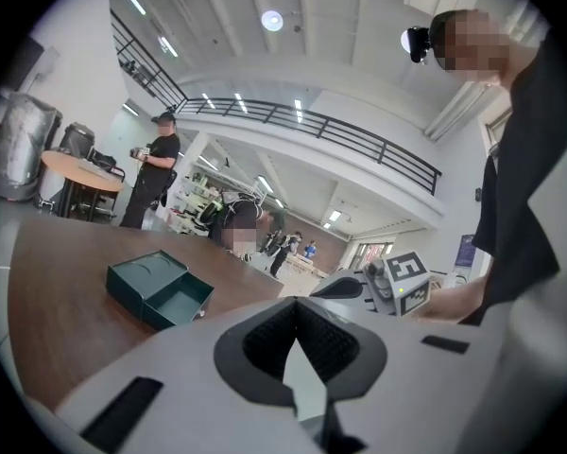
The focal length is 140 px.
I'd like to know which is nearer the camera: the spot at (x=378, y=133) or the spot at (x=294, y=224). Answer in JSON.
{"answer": "spot at (x=378, y=133)"}
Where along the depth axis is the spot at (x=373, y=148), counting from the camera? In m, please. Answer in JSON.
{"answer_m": 2.26}
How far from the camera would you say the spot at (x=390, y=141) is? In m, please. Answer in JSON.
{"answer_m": 2.24}
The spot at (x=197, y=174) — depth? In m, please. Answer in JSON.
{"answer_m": 3.05}
